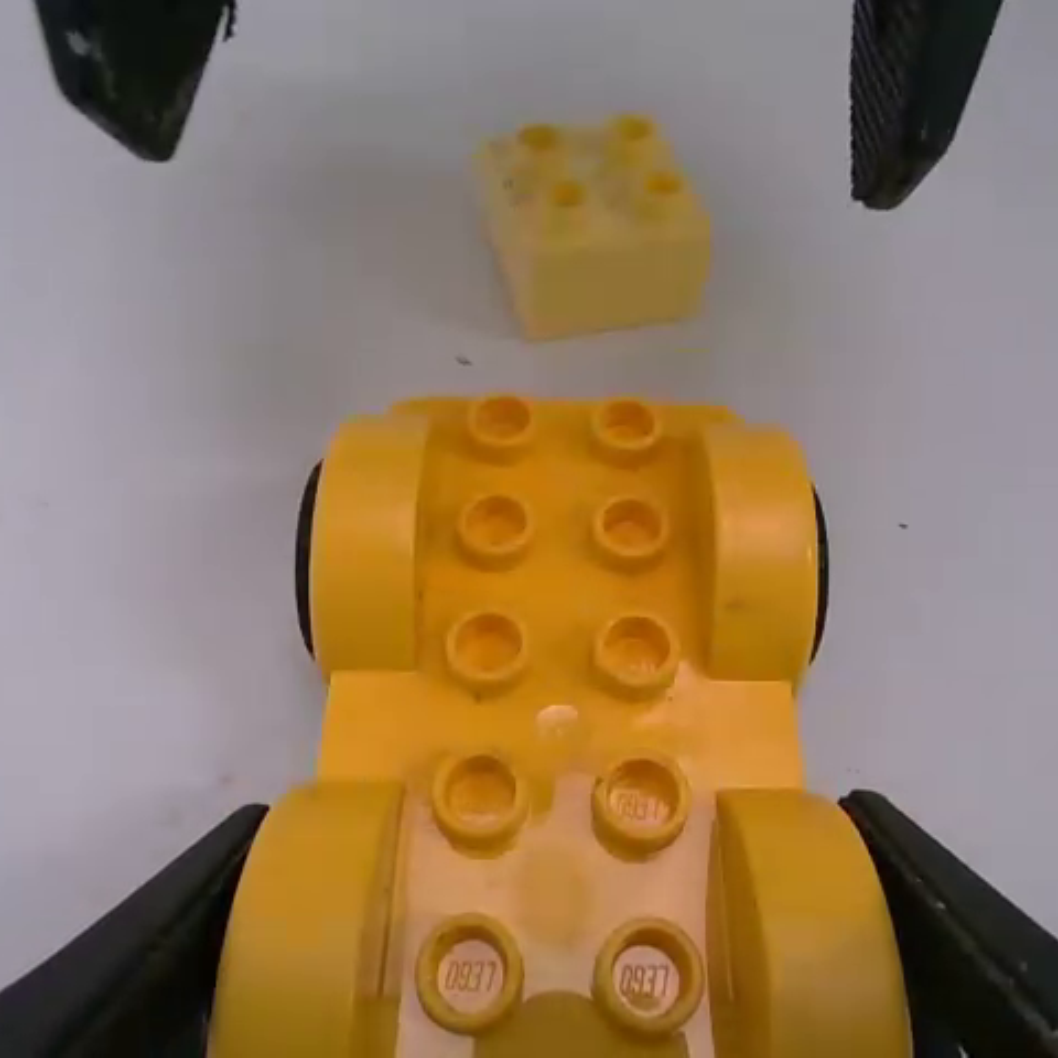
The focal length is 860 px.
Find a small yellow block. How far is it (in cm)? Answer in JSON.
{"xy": [600, 245], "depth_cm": 13.7}
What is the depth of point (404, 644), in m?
0.09
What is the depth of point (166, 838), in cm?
10.4
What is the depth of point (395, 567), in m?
0.09
